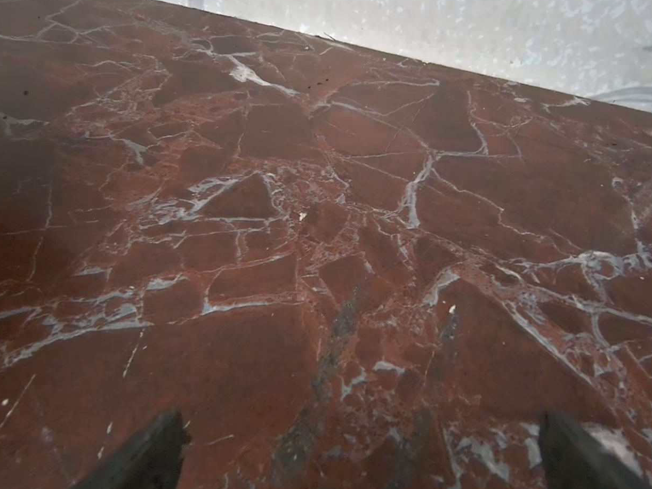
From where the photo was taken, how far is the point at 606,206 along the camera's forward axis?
252mm

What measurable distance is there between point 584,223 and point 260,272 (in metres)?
0.223

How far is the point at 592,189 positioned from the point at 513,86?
0.142 m

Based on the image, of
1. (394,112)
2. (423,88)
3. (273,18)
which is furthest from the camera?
(273,18)

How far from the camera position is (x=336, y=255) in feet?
0.689

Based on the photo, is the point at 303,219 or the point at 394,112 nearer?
the point at 303,219

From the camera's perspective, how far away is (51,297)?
0.604 ft

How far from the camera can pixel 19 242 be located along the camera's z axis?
199 millimetres

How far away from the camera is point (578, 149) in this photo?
0.958 ft

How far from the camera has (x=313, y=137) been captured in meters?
0.273

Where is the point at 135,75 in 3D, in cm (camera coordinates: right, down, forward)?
(-15.4, -13.0, 30.1)

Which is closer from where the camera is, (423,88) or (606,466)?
(606,466)

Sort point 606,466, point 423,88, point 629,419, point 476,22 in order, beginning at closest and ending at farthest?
point 606,466 < point 629,419 < point 423,88 < point 476,22

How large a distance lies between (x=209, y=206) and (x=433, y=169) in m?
0.158

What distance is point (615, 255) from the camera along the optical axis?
8.83 inches

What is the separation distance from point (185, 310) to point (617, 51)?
46.6cm

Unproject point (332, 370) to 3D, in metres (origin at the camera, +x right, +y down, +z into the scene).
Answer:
(0.004, 0.054, 0.172)

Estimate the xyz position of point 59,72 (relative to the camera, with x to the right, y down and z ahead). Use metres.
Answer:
(-0.208, -0.128, 0.296)

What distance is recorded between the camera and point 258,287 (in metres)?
0.194

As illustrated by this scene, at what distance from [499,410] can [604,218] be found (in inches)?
6.69

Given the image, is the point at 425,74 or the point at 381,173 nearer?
the point at 381,173

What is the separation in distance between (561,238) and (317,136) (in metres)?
0.186

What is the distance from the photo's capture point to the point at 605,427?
0.163 meters
